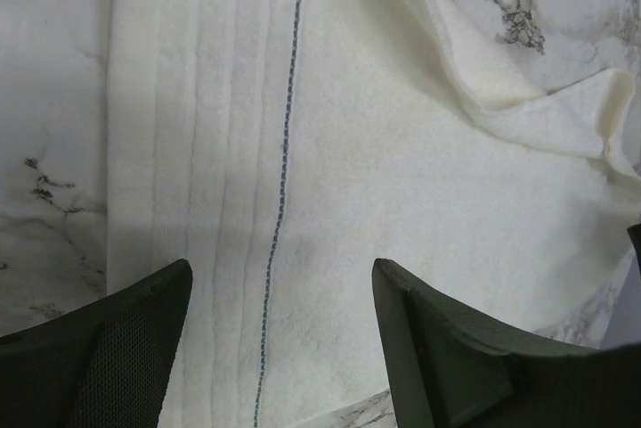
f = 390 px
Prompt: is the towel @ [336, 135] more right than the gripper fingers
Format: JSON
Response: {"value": true}

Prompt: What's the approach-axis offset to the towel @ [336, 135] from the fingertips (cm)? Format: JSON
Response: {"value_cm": 7.2}

